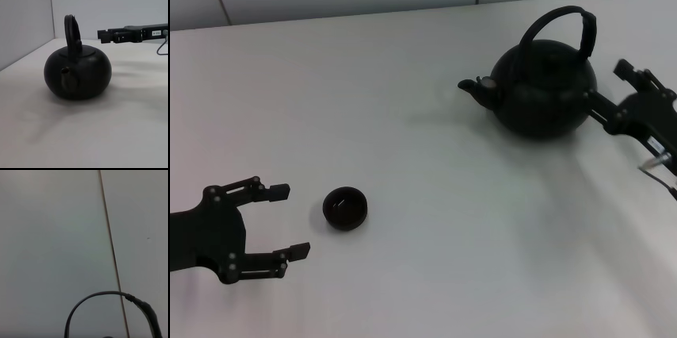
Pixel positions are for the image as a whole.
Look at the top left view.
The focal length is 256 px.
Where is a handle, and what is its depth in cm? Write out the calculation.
Position in the image: (72, 32)
Opposite edges: (70, 14), (75, 57)
Apparent span = √((75 − 70)² + (57 − 14)²) = 43 px
Actual span ≈ 8.0 cm
Depth = focal length × actual span ÷ apparent span = 256 × 8.0 ÷ 43 = 47.6 cm
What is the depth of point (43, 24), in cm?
81.8
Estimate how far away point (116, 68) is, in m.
0.639
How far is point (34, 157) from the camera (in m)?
0.353
